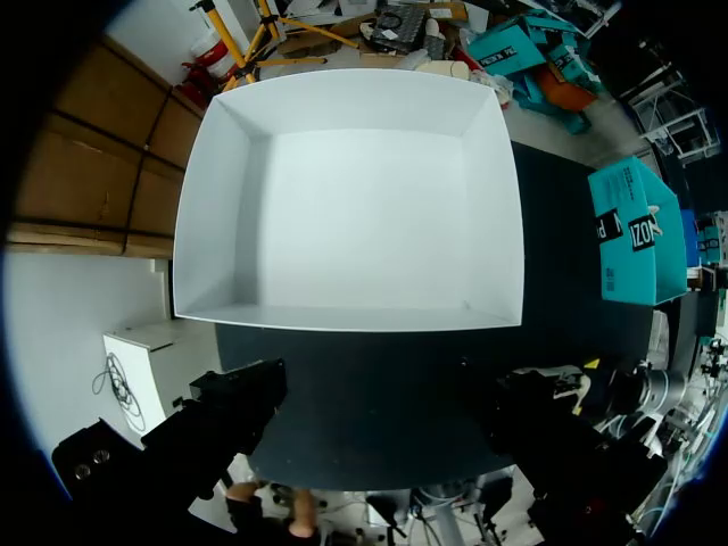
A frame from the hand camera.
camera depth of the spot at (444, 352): 348 mm
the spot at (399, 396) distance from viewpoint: 349 mm
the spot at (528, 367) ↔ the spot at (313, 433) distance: 401 mm
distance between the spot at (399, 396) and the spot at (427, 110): 437 mm
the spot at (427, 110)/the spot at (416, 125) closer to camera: The spot at (427, 110)
